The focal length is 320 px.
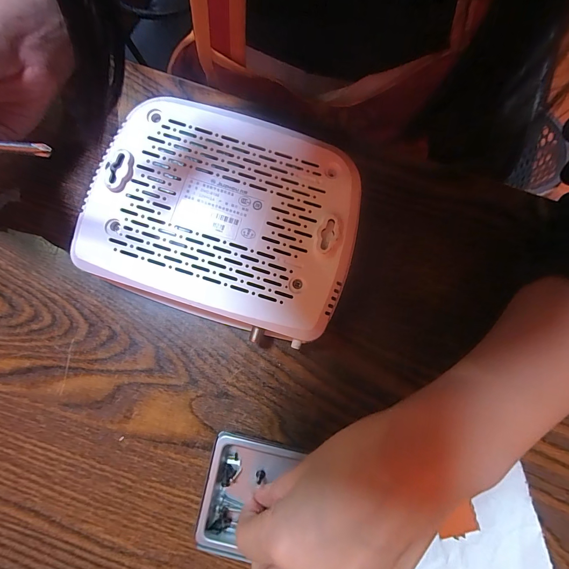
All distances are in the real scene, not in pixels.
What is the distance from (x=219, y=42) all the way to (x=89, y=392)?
0.25 meters

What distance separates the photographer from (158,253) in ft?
0.66

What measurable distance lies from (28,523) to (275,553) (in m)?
0.18

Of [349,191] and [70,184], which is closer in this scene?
[349,191]

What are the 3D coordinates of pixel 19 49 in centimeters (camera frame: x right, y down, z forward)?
(-15.9, -14.1, 19.2)

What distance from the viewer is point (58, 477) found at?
0.686 feet

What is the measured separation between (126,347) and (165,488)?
96mm

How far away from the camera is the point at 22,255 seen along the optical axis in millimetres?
234

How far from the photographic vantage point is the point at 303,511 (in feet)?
0.46

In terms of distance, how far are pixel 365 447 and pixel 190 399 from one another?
122mm

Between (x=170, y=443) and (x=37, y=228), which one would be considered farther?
(x=37, y=228)

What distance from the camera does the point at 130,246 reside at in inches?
7.87

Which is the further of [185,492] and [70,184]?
[70,184]

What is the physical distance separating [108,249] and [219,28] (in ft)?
0.53

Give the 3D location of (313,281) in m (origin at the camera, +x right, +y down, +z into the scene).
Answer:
(0.018, -0.002, 0.198)

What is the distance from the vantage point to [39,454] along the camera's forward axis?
21.1 cm

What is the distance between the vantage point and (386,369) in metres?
0.22

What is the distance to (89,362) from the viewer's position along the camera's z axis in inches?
8.71

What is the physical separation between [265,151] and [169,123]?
6.6 centimetres

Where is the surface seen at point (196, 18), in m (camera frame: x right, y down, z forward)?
(-0.056, -0.168, 0.202)

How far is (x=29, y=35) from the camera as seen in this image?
0.20 m
